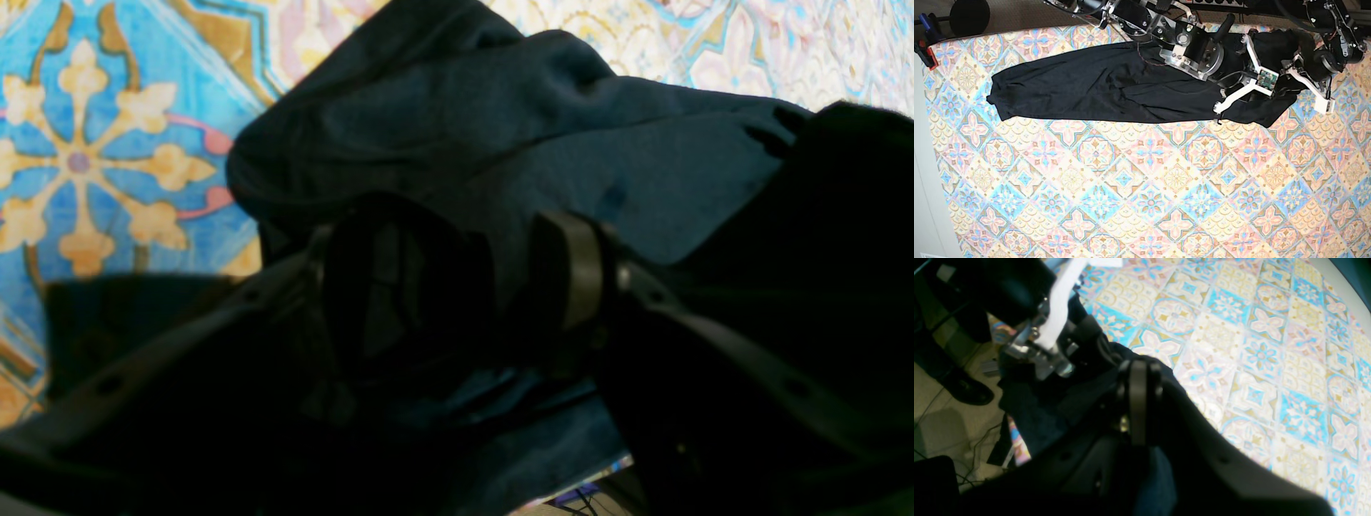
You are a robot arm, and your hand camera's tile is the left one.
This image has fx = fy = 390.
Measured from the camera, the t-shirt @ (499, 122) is 145 mm away.
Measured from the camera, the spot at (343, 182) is 118 mm away.
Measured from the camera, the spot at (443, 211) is 121 mm away.
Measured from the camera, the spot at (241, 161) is 113 mm away.
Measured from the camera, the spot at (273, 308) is 75 mm away.
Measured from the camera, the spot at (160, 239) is 112 mm away.
